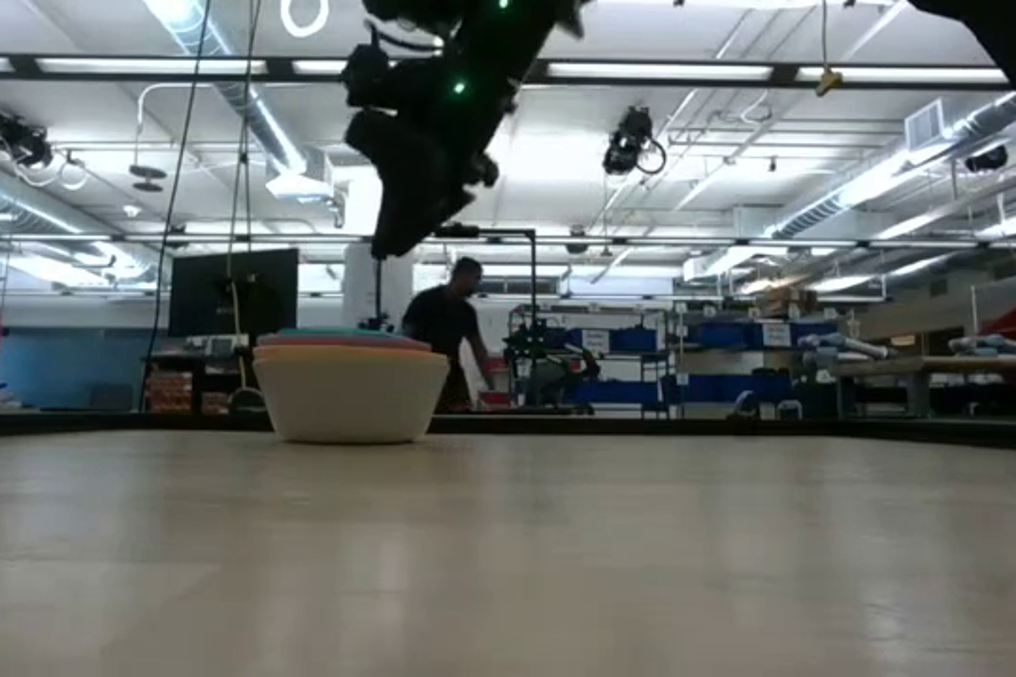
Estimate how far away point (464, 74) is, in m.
0.41
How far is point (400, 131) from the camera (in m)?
0.37
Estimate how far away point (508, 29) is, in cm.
40.1
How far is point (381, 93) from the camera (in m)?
0.43
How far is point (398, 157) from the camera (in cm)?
37.1
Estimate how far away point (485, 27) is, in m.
0.40
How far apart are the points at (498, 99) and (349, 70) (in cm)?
10.4
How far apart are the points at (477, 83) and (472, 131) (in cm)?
3.1
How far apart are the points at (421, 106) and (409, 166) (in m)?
0.09
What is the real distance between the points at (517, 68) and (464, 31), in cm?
4.3
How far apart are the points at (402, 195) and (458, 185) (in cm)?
7.0
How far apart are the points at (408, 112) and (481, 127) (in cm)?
5.2
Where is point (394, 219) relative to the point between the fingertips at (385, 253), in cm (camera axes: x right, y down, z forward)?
1.2, -1.9, -4.0
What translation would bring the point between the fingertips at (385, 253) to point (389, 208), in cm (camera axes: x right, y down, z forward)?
0.8, -2.7, -4.0
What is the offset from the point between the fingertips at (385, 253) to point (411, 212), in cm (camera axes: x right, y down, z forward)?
2.5, -2.3, -4.9
